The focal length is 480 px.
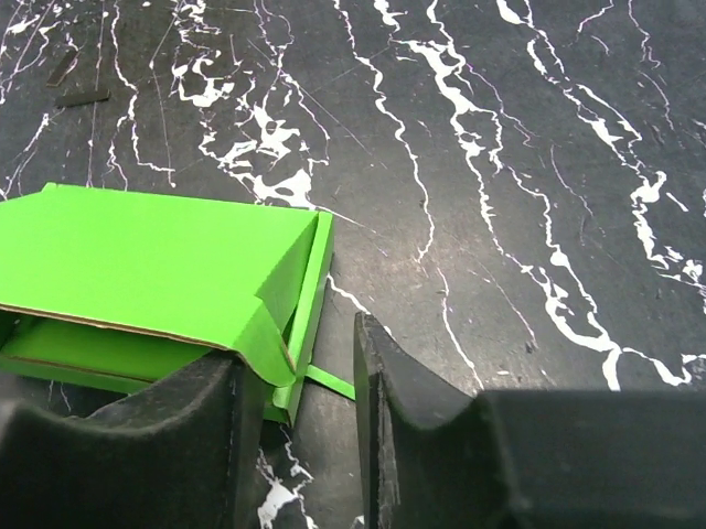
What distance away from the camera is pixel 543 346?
188 millimetres

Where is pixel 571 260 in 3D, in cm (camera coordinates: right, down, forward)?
(9.3, -0.2, 20.6)

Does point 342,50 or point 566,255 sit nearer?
point 566,255

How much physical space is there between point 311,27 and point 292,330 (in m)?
0.21

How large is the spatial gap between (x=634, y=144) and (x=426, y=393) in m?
0.21

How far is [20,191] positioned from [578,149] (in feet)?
0.91

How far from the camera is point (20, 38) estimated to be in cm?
29.3

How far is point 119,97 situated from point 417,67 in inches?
6.59

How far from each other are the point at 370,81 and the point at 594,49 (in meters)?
0.12

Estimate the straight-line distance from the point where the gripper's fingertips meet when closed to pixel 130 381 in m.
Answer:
0.06

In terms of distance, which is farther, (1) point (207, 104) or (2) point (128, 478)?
(1) point (207, 104)

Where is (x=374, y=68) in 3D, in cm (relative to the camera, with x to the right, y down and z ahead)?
(1.2, -10.9, 26.6)

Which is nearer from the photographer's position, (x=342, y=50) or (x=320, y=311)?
(x=320, y=311)

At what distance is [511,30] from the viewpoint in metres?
0.28

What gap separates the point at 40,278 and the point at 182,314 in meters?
0.04

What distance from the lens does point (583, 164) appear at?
0.753ft

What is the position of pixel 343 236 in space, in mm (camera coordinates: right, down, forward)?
(-4, -13, 215)

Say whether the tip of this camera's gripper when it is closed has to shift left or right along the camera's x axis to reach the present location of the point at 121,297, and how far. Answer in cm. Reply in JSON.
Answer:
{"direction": "left", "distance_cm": 4.4}

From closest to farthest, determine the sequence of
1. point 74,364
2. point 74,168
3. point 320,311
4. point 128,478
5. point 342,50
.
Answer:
point 128,478 < point 74,364 < point 320,311 < point 74,168 < point 342,50

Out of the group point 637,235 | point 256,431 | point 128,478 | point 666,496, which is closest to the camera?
point 666,496

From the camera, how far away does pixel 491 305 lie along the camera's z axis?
197 mm

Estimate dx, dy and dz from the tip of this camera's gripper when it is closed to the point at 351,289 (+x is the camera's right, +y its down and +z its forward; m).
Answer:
(0.013, -0.009, 0.054)

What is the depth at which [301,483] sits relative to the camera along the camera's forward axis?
6.57 inches

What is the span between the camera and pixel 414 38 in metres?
0.28

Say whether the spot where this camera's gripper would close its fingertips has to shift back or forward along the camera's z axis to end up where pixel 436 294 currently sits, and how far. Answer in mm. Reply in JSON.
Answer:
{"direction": "forward", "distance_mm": 52}

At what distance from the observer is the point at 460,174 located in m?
0.23

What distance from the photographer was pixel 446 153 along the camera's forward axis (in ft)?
0.77
